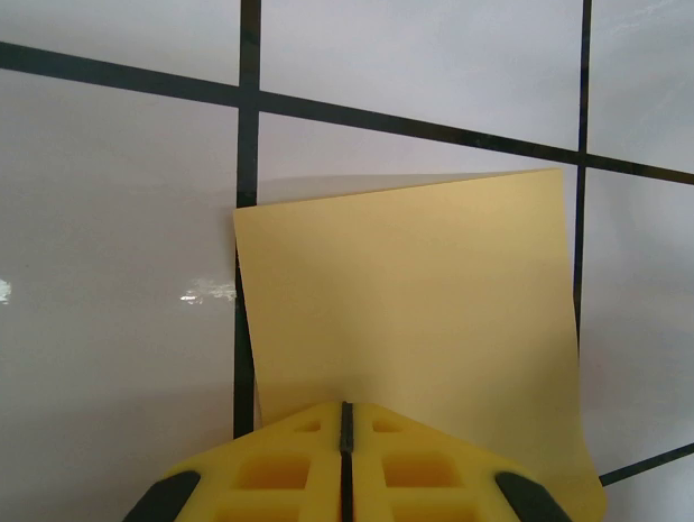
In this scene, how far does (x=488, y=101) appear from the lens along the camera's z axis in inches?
4.43

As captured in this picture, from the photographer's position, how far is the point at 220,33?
81 millimetres

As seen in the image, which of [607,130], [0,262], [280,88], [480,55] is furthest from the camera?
[607,130]

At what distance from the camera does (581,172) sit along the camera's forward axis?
0.430ft

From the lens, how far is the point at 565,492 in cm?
13.2

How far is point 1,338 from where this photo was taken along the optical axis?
67 mm

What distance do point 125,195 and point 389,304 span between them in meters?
0.06

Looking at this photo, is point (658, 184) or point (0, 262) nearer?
point (0, 262)

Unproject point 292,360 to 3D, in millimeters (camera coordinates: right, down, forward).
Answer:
(-11, 20, 90)

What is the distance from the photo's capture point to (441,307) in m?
0.11

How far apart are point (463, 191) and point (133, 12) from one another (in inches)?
3.07

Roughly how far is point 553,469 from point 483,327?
0.05 m

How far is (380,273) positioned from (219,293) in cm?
3.6

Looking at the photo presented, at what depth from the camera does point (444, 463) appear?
0.07 metres

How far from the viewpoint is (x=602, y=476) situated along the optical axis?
0.464ft

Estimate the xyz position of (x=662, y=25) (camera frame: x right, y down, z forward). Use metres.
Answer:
(0.105, -0.079, 0.148)

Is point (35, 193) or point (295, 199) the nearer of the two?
point (35, 193)

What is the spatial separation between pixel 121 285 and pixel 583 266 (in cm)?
12.4

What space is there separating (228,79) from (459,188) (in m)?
0.06

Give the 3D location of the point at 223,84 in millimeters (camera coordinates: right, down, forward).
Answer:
(-23, -33, 81)

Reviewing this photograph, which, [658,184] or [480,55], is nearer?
[480,55]

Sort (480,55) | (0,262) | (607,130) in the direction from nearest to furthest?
(0,262) < (480,55) < (607,130)

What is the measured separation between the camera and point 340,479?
0.06m
